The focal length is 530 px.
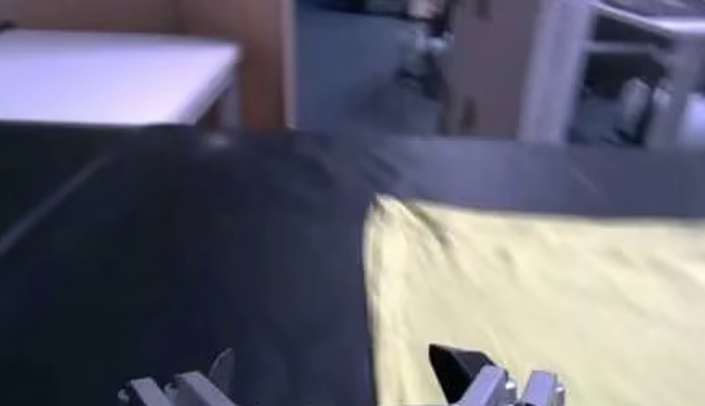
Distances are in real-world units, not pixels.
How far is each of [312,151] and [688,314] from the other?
15.13 inches

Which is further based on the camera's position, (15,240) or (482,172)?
(482,172)

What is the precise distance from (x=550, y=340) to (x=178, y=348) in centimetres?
24.4

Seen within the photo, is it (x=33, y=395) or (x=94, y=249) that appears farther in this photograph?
(x=94, y=249)

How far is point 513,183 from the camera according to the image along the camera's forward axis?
1.893ft

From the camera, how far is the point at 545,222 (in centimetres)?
50.4

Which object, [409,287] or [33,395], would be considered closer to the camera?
[33,395]

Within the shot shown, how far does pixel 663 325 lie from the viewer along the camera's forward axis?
38.5 cm

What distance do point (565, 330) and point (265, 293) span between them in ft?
0.688

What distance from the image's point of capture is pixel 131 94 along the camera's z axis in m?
0.789

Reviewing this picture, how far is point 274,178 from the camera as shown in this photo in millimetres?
546

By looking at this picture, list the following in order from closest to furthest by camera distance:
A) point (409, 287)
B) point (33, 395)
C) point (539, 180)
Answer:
point (33, 395)
point (409, 287)
point (539, 180)

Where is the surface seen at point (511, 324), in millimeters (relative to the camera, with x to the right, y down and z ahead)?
(109, 84, 372)

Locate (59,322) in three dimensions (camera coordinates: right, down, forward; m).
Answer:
(-0.194, 0.079, 0.333)

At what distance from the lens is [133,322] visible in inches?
13.40

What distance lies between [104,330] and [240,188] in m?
0.218

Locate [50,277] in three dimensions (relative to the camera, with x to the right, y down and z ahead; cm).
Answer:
(-22.2, 5.4, 37.3)

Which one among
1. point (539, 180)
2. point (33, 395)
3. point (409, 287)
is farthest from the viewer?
point (539, 180)

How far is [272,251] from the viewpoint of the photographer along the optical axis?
1.410ft

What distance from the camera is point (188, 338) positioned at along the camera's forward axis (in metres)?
0.332

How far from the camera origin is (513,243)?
46.7 centimetres

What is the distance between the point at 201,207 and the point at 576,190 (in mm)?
384

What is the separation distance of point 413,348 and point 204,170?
31.1cm
